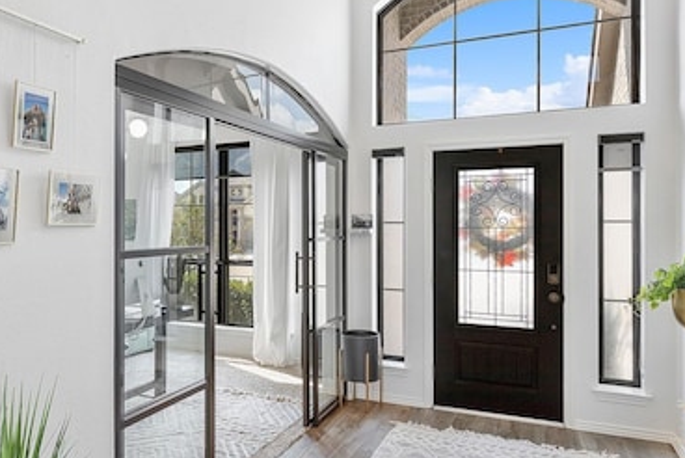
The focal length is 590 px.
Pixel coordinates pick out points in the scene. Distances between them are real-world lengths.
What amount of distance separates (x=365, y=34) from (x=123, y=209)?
331 centimetres

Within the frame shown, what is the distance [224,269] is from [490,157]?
2881 mm

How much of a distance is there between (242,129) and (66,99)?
1406 millimetres

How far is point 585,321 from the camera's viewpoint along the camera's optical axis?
4644mm

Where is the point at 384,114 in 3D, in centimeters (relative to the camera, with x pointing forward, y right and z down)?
(514, 34, -99)

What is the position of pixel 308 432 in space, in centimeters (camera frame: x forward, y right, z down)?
(426, -27, 144)

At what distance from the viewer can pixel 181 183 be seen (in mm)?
2743

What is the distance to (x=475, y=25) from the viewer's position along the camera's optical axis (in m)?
4.91

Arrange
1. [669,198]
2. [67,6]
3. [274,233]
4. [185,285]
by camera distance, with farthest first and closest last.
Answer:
[274,233] → [669,198] → [185,285] → [67,6]

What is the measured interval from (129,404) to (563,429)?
11.1 ft

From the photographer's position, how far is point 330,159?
15.6 ft

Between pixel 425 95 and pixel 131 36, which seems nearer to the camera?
pixel 131 36

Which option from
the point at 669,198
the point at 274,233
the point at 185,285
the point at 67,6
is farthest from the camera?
the point at 274,233

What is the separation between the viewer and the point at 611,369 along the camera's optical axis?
4.66 m

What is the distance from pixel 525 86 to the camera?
15.7 ft

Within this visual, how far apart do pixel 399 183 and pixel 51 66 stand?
11.5 ft

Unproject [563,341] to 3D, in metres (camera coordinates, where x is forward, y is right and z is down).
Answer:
(4.69, 1.60, 0.83)

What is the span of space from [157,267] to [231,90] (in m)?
1.14

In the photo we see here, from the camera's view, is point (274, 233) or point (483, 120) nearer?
point (483, 120)

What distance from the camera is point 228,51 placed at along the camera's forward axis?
10.0ft

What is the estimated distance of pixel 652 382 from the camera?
450 centimetres

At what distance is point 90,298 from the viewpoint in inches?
83.2

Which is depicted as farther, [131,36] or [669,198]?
[669,198]
